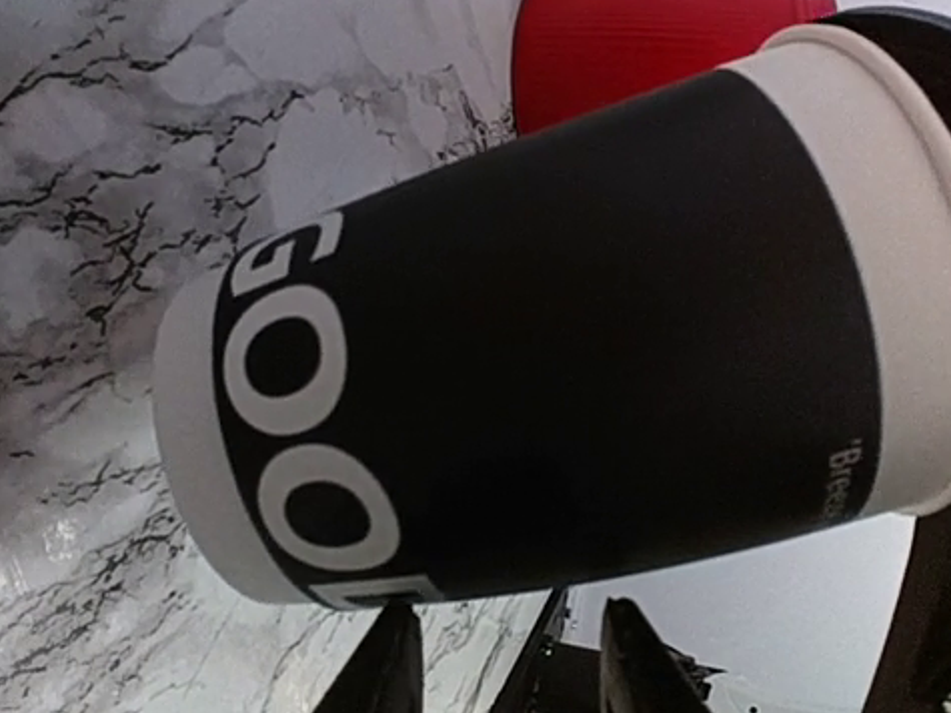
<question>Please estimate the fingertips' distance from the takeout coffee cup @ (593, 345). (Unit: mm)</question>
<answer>51</answer>
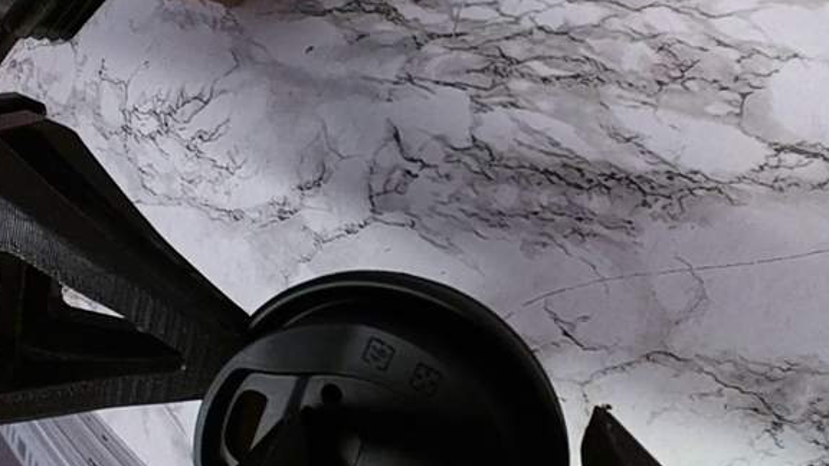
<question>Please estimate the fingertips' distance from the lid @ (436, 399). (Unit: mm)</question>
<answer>18</answer>
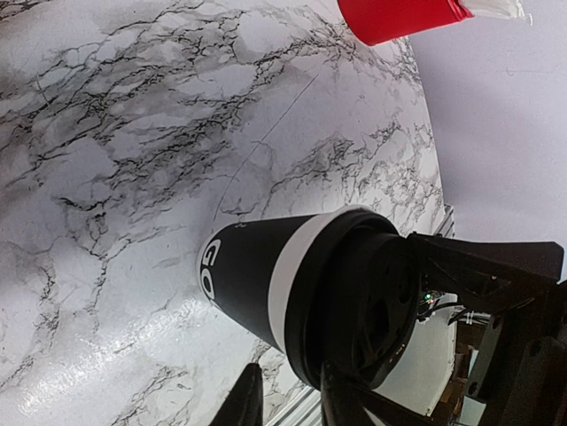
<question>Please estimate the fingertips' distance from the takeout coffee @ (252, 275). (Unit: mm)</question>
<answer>49</answer>
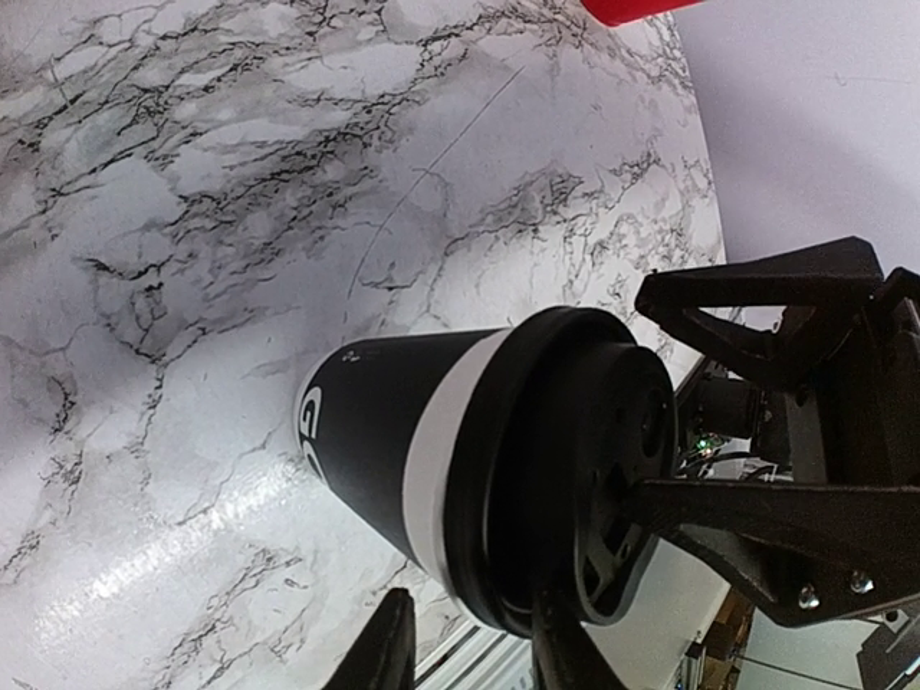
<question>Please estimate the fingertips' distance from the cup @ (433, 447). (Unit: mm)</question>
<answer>35</answer>
